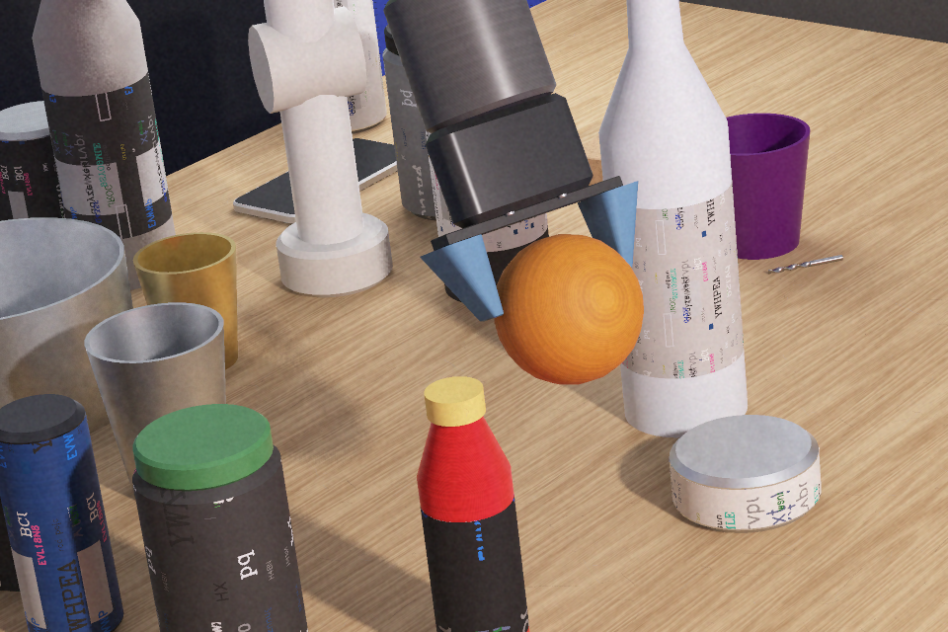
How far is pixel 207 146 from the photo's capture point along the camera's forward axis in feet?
8.247

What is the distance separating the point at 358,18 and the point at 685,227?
2.077 ft

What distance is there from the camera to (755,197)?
5.757ft

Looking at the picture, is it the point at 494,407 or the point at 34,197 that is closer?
the point at 494,407

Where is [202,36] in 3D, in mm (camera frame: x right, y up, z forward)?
(-262, 270, 2479)

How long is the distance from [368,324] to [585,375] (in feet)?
1.512

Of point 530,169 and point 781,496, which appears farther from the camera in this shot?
point 781,496

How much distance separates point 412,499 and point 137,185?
0.419 m

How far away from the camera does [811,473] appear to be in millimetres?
1442

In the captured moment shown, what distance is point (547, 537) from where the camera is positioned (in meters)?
1.460

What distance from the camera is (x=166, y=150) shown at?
8.116 ft

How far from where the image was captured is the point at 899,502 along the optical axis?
4.770ft

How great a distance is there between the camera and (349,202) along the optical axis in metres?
1.793

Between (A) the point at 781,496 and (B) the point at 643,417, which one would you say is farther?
(B) the point at 643,417

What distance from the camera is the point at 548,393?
162.7 cm

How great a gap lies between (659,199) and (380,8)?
10.354 ft

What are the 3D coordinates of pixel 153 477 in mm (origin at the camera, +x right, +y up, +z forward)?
(-162, -82, 1296)
